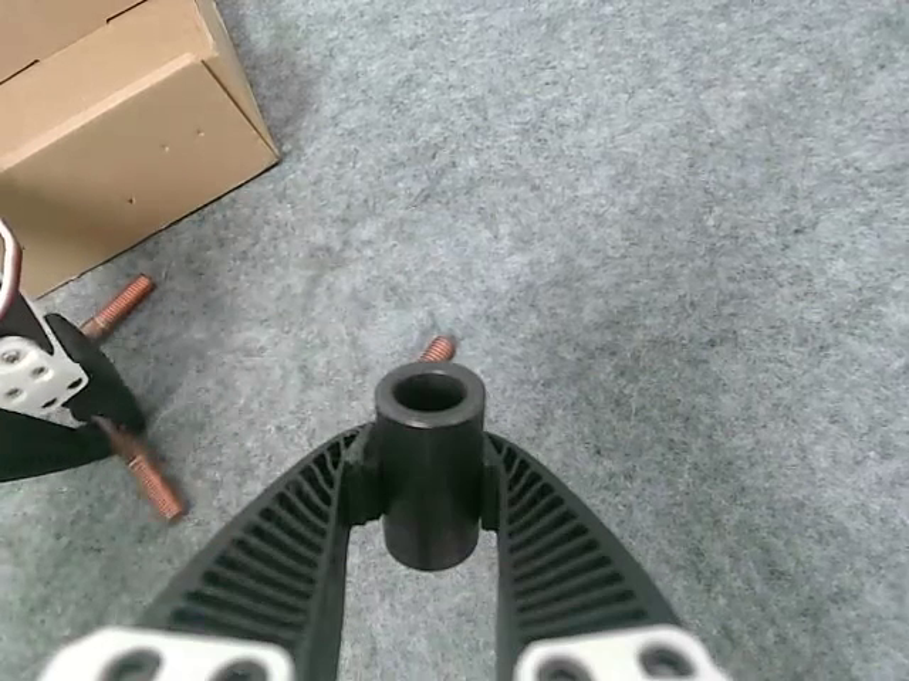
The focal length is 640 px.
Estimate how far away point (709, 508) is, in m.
0.21
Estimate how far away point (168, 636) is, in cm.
7.5
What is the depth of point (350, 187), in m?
0.30
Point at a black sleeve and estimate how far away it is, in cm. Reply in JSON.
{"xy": [431, 470], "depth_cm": 11.4}
